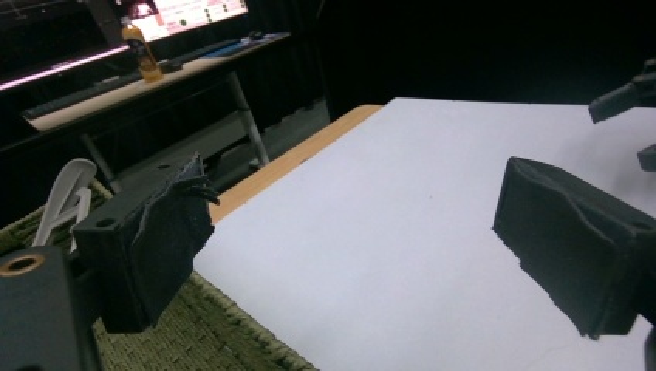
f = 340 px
Between the spot at pixel (469,48) and the spot at pixel (127,275), the one that comes first in depth is the spot at pixel (127,275).
The spot at pixel (280,54) is farther from the camera than the spot at pixel (135,40) by 1.28 m.
The straight-line distance between the spot at pixel (339,246) and the spot at pixel (280,54) is 2.31 m.
